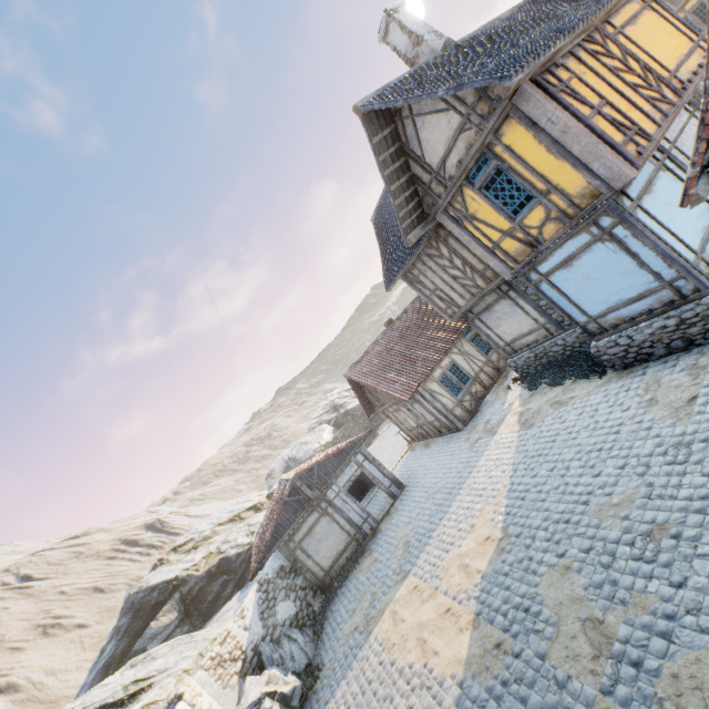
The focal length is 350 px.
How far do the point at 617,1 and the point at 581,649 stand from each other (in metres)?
14.2

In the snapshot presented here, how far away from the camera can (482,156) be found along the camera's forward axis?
888cm

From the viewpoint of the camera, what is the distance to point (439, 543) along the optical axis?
11.2 m

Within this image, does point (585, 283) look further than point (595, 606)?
Yes

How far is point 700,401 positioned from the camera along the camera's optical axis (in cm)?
713

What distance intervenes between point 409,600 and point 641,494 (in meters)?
6.85

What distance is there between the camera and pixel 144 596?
903 inches

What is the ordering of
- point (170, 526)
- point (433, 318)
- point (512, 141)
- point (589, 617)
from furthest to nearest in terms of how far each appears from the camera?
point (170, 526), point (433, 318), point (512, 141), point (589, 617)

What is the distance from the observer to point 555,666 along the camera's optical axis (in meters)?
5.66

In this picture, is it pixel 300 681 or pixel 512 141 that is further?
pixel 300 681

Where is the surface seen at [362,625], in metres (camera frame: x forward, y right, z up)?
(11.27, 0.26, -8.61)

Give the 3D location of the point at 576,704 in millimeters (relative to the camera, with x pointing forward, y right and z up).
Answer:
(5055, 3167, -4984)

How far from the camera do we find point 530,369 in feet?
48.6

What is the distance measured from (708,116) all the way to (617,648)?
771 centimetres

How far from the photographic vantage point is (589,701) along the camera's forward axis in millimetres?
4949

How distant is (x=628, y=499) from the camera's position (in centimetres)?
682

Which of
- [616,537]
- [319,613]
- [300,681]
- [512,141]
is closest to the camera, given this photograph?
[616,537]

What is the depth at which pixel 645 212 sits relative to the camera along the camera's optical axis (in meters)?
7.87

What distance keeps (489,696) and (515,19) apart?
56.6 feet

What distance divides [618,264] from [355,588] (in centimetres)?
1387

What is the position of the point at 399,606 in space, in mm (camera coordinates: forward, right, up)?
(10398, 1316, -7393)

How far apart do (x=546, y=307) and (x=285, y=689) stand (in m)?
14.7

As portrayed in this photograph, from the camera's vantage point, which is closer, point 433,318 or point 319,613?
point 319,613
